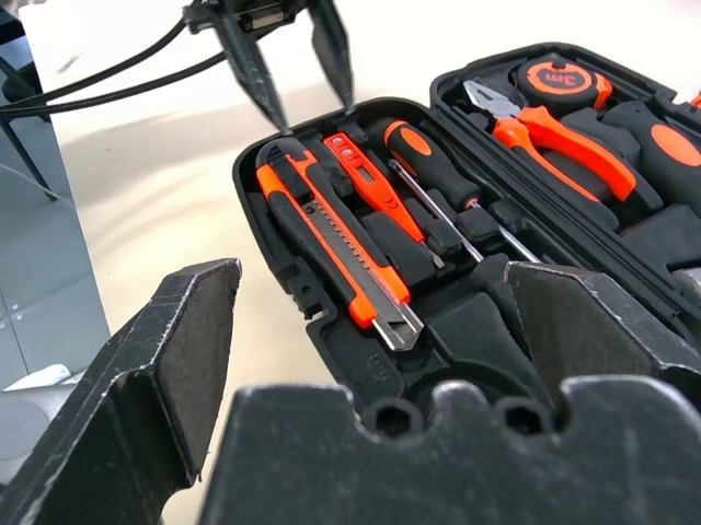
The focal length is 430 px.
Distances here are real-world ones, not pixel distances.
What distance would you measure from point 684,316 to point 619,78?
0.196 metres

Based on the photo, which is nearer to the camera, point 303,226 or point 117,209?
point 303,226

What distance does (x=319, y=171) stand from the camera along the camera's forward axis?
255mm

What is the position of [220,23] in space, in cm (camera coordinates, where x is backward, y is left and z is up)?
(-23.2, 6.7, 12.8)

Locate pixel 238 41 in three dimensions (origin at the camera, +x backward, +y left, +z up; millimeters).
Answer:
(-231, 57, 117)

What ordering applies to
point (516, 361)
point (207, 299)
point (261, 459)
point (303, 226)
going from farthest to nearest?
point (303, 226) > point (516, 361) > point (207, 299) > point (261, 459)

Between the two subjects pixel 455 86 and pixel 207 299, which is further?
pixel 455 86

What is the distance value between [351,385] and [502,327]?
74 mm

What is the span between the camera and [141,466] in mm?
60

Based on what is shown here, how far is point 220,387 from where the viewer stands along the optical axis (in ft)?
0.279

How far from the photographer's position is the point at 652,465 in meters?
0.043

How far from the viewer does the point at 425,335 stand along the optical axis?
204 mm

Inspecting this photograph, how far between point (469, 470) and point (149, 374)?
4.1cm

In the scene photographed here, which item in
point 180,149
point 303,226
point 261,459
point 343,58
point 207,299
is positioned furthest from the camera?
point 180,149

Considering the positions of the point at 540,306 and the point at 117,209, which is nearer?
the point at 540,306

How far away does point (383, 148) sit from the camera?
0.956ft

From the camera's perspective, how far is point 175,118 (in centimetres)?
35.2

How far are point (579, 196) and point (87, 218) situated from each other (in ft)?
1.009

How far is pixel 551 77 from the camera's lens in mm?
309

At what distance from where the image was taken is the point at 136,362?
58mm

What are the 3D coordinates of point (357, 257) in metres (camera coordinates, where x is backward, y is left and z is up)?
(-0.222, -0.006, 0.002)

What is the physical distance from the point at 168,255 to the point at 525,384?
208 mm

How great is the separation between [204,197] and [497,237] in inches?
7.47
